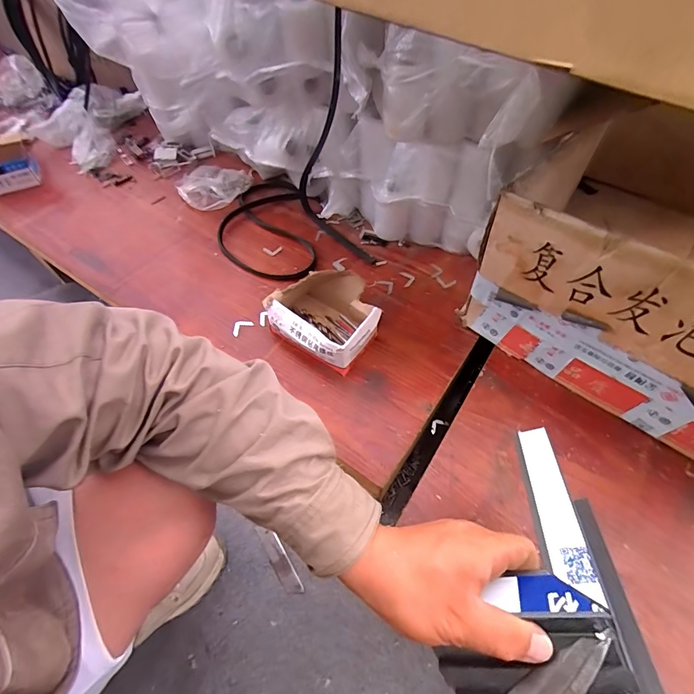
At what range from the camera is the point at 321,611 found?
0.602 meters

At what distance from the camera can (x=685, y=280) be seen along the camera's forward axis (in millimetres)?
399

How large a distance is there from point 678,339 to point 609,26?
1.055ft

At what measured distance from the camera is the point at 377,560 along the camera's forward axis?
27.4 cm

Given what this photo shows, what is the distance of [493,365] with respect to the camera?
636 millimetres

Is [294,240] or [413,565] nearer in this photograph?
[413,565]

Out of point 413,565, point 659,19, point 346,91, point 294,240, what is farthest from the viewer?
point 294,240

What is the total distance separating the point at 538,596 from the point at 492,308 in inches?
17.01

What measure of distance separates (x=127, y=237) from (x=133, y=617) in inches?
28.86

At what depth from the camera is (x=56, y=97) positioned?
105.5 centimetres

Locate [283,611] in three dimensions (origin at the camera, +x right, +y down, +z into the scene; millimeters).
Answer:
(-96, 400, 603)

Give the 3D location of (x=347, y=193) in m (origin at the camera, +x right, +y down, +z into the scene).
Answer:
(0.002, -0.313, 0.812)

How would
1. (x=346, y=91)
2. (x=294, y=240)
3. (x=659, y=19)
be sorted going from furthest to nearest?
(x=294, y=240) > (x=346, y=91) > (x=659, y=19)

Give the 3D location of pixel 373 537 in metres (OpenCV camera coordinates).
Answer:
(0.019, 0.137, 0.287)

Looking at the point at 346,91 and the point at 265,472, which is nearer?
the point at 265,472

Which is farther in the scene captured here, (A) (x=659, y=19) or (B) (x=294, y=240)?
(B) (x=294, y=240)

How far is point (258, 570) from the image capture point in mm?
634

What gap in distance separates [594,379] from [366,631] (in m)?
0.493

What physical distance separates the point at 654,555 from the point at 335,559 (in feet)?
1.474

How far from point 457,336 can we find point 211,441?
49.1 cm

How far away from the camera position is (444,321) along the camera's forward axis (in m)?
0.695

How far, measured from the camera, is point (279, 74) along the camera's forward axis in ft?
2.130

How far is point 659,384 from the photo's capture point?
0.508 meters
